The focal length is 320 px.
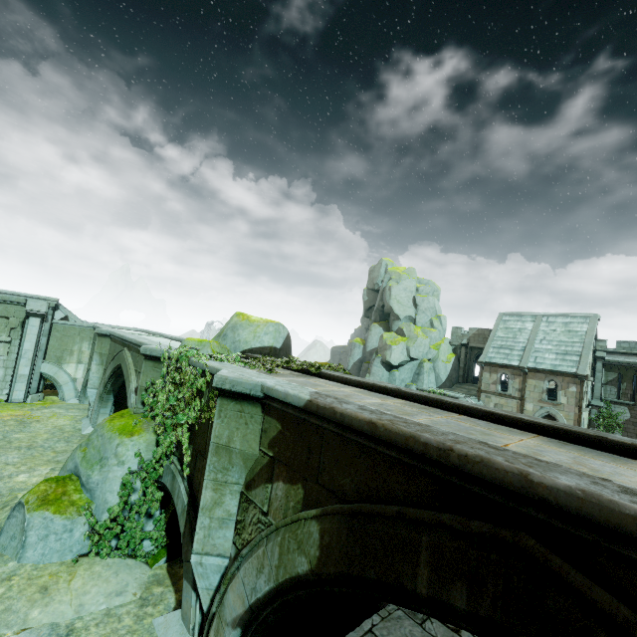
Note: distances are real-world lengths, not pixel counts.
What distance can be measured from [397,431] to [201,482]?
5.16m

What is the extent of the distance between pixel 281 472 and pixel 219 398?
172 cm

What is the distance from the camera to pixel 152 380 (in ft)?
30.1

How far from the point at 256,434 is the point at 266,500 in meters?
1.01

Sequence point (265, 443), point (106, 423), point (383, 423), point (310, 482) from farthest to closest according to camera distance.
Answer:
point (106, 423) → point (265, 443) → point (310, 482) → point (383, 423)

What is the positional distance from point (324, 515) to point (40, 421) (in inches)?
723

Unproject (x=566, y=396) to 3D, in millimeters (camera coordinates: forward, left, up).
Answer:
(27906, -21758, -6846)

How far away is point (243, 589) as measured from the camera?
4840mm

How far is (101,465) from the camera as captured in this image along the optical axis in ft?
25.8

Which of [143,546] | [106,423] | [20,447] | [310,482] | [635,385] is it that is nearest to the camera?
[310,482]

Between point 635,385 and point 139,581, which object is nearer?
point 139,581

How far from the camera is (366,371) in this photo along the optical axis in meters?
42.6

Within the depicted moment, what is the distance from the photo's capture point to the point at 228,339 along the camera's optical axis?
13.4 meters

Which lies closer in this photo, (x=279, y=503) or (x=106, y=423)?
(x=279, y=503)

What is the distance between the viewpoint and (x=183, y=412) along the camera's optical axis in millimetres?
7676

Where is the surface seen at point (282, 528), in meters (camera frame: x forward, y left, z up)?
(4.52, 0.52, -2.97)

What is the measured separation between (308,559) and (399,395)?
4116 mm

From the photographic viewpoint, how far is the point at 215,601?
17.5 feet

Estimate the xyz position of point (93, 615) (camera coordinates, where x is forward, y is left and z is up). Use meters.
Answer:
(6.16, 4.36, -5.74)

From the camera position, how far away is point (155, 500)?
777 cm

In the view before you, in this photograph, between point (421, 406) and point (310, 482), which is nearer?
point (310, 482)

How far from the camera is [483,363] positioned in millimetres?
32844

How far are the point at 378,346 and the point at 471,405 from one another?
3434cm
